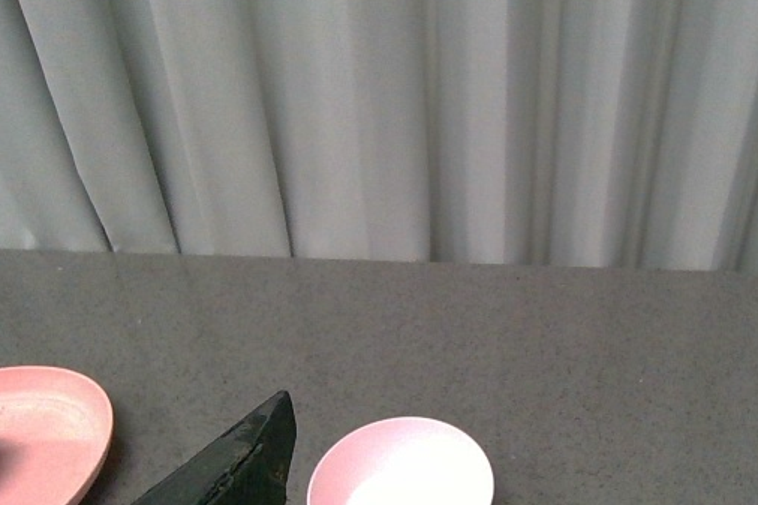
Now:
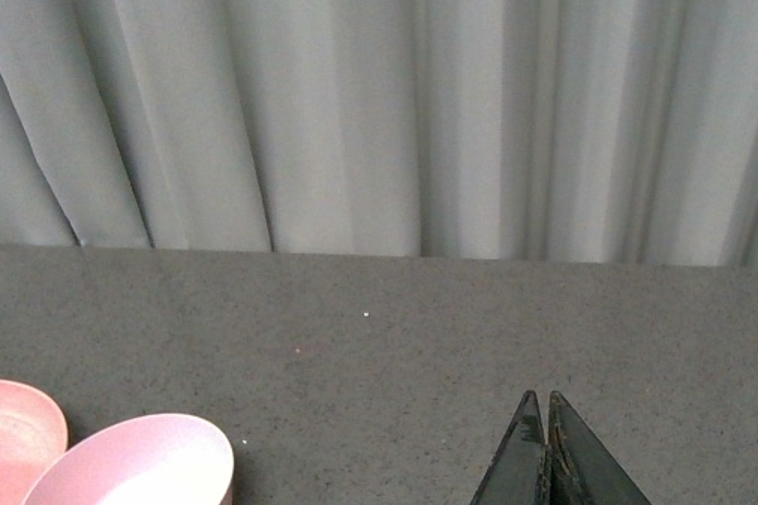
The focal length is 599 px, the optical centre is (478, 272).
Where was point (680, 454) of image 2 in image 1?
[670, 436]
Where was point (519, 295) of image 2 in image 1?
[522, 296]
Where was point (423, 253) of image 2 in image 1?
[432, 259]
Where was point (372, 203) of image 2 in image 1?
[385, 210]
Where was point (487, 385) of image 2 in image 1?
[492, 376]
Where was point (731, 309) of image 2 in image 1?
[722, 309]
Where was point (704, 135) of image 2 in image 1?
[695, 147]
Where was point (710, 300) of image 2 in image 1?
[702, 300]
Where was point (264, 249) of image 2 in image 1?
[284, 254]
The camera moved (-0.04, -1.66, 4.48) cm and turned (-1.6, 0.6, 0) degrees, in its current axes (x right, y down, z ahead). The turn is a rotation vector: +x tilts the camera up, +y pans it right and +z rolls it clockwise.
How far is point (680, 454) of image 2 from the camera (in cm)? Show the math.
Same point in image 1: (670, 436)
Lens distortion: small
With the camera's turn undone = (670, 436) rotated by (1.6, -0.6, 0) degrees = (662, 418)
Disparity in y = 418 − 454 = -36 px
Pixels from centre = 418 − 272 = 146 px
Depth = (focal length × move down − pixels from centre × move ahead) / disparity = (599 × (-1.66) − 146 × 4.48) / (-36) = (-994.34 − 654.08) / (-36) = -1648.42 / (-36) = 45.8 cm
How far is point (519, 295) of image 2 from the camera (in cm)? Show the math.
Same point in image 1: (522, 296)
Lens distortion: small
With the camera's turn undone = (522, 296) rotated by (1.6, -0.6, 0) degrees = (516, 279)
Disparity in y = 279 − 295 = -16 px
Pixels from centre = 279 − 272 = 7 px
Depth = (focal length × move down − pixels from centre × move ahead) / disparity = (599 × (-1.66) − 7 × 4.48) / (-16) = (-994.34 − 31.36) / (-16) = -1025.7 / (-16) = 64.1 cm
